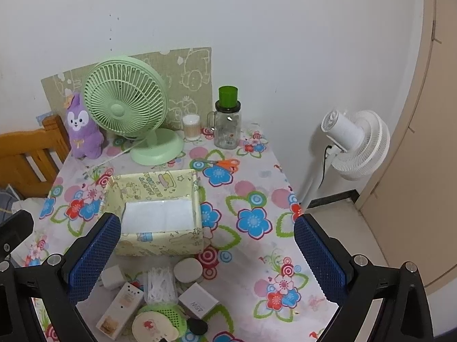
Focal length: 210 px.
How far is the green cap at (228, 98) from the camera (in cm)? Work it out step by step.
Physical size ≈ 6.4 cm
Endpoints: (228, 85), (228, 108)
Apparent size = 108 − 85 = 23 px
Depth = focal length × physical size ÷ apparent size = 210 × 6.4 ÷ 23 = 58.4 cm
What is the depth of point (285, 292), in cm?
32.1
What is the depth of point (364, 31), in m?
0.55
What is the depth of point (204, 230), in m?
0.45
